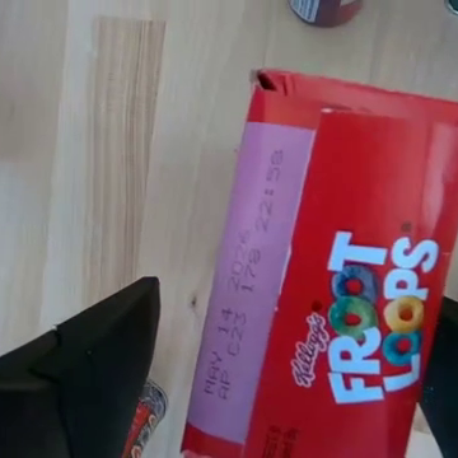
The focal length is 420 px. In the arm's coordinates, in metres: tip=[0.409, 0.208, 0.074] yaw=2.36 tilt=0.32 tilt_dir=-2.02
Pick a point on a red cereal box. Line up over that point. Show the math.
Red cereal box: pixel (358, 158)
Going straight down, the gripper lands at: (278, 296)
Offset right in the picture ≈ 0.012 m
Offset up in the picture ≈ 0.032 m
Picture right, in the arm's axes = (cos(yaw), sin(yaw)) = (cos(2.36), sin(2.36)) = (-0.710, 0.704)
Picture up, in the arm's axes = (-sin(yaw), cos(yaw)) = (-0.704, -0.710)
Move = offset right * picture right + offset up * picture up = 0.012 * (-0.710, 0.704) + 0.032 * (-0.704, -0.710) = (-0.031, -0.014) m
Goal = tip + move = (0.409, 0.208) + (-0.031, -0.014) = (0.378, 0.194) m
Distance to move = sqrt((-0.031)^2 + (-0.014)^2) = 0.034 m
Lined up before the move (within 0.02 m)? 0.034 >= 0.02, so no
